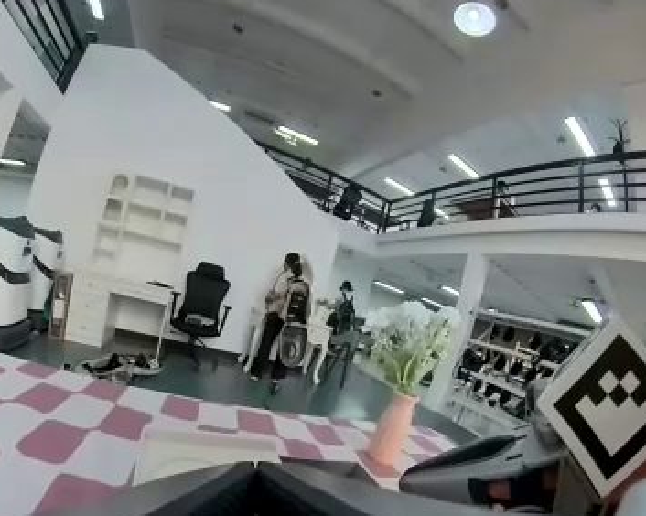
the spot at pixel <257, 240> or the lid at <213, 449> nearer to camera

The lid at <213, 449>

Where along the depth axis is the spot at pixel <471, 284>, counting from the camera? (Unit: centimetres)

~358.5 centimetres

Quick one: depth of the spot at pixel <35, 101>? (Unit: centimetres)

~184.8 centimetres

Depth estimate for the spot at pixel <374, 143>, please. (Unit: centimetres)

~501.7 centimetres

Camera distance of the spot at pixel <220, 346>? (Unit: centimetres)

~288.1 centimetres

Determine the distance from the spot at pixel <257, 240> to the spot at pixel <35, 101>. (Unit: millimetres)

~2931 millimetres

